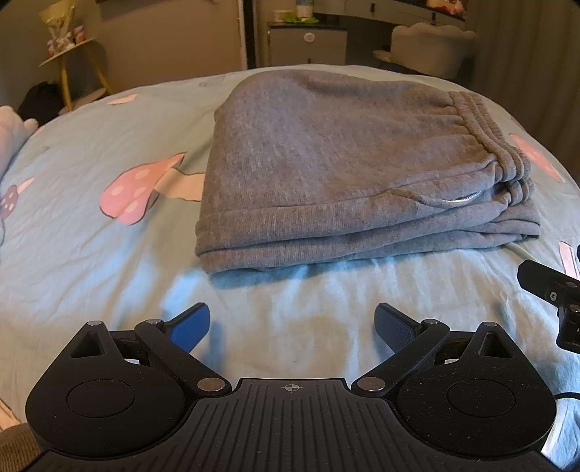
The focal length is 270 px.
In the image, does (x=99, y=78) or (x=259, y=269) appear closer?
(x=259, y=269)

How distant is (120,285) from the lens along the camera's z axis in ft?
0.591

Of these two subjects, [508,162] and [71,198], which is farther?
[71,198]

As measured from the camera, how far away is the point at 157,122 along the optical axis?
32.9 centimetres

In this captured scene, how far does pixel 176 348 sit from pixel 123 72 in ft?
6.690

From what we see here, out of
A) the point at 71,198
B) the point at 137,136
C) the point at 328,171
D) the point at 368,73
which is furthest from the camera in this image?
the point at 368,73

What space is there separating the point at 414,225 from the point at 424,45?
1271mm

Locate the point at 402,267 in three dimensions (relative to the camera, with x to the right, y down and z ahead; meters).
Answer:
(0.085, 0.022, 0.192)

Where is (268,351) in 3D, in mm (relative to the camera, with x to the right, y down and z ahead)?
(-13, 70, 157)

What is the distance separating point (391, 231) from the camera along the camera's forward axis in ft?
0.571

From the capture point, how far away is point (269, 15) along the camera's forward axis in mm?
1183

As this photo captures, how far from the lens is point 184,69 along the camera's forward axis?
55.50 inches

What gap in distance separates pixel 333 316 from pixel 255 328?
0.052m

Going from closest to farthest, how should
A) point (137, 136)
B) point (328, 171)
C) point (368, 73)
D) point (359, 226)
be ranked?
point (359, 226)
point (328, 171)
point (137, 136)
point (368, 73)

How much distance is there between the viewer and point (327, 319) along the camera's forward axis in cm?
17.0

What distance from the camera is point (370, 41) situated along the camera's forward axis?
44.63 inches

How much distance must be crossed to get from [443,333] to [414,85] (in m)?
0.299

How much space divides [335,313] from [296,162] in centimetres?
11.1

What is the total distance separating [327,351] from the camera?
15.6cm

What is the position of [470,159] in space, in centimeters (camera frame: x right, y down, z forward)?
(17.0, -7.4, 20.6)

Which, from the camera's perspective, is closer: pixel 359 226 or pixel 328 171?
pixel 359 226

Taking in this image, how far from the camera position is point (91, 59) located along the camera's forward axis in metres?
1.146

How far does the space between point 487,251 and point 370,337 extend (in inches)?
5.83
